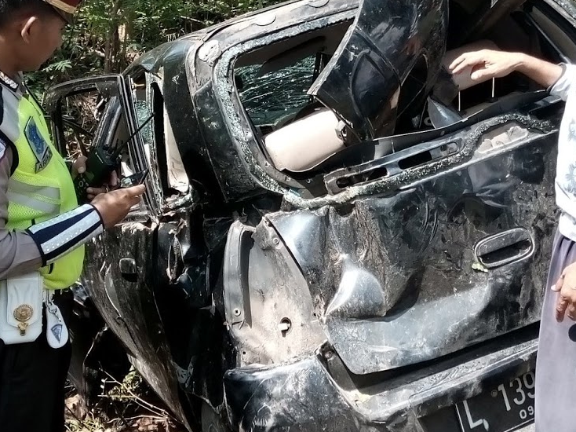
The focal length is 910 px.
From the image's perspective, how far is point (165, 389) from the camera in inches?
136

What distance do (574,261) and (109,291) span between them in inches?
81.3

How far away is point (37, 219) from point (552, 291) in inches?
59.6

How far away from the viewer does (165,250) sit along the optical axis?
10.4 feet

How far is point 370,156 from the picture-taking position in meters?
3.03

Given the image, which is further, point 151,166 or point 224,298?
point 151,166

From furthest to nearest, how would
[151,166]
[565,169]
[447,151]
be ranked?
1. [151,166]
2. [447,151]
3. [565,169]

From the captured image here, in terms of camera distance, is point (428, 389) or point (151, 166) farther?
point (151, 166)

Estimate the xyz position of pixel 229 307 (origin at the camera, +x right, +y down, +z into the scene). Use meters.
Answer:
(-0.17, 0.27, 2.76)

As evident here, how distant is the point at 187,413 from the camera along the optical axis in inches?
127

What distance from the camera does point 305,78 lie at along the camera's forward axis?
14.2ft

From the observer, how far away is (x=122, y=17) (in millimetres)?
6266

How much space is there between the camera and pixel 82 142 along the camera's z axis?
4.77 meters

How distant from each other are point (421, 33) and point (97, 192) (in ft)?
5.22

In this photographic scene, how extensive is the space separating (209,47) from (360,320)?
110 centimetres

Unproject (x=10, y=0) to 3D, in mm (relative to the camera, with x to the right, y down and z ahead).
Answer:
(-789, -616, 2611)

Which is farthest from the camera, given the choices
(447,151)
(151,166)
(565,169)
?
(151,166)

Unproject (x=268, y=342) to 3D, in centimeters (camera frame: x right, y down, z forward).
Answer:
(-5, 37, 268)

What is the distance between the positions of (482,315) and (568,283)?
48cm

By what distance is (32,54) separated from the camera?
2690mm

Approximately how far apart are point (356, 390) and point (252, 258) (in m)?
0.50

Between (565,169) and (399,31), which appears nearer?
(565,169)

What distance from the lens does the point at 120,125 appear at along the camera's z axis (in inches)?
155
